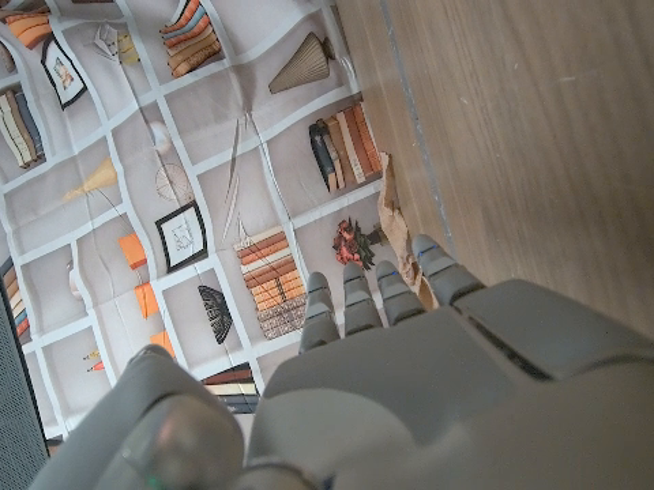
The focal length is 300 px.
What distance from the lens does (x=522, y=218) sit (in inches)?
6.59

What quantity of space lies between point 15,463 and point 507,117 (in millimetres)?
1720

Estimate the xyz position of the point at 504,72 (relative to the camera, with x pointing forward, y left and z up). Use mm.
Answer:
(148, -83, 74)

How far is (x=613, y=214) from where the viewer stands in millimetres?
111

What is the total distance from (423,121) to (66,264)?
0.742 m

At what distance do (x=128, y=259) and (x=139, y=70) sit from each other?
34.3 centimetres

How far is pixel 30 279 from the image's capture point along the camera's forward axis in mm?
629

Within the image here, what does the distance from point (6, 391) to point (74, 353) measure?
868mm

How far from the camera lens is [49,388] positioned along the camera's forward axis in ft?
2.036

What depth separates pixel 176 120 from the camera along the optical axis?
58.0 cm

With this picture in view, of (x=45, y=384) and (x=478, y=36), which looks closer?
(x=478, y=36)

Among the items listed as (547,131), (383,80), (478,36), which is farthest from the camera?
(383,80)

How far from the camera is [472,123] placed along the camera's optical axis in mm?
193

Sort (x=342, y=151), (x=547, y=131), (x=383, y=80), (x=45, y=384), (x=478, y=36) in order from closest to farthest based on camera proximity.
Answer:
(x=547, y=131)
(x=478, y=36)
(x=383, y=80)
(x=342, y=151)
(x=45, y=384)

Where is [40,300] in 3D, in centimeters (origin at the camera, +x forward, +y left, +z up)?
(62.6, 62.5, -11.0)

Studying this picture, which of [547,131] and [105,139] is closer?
[547,131]

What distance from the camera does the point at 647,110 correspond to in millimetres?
91

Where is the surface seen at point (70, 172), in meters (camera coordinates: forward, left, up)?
(0.624, 0.550, 0.143)

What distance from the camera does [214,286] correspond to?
23.16 inches

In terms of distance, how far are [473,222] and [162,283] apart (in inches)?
22.87

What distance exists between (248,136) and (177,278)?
0.970 feet

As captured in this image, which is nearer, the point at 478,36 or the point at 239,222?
the point at 478,36

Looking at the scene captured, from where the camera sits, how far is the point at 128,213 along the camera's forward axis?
1.959ft
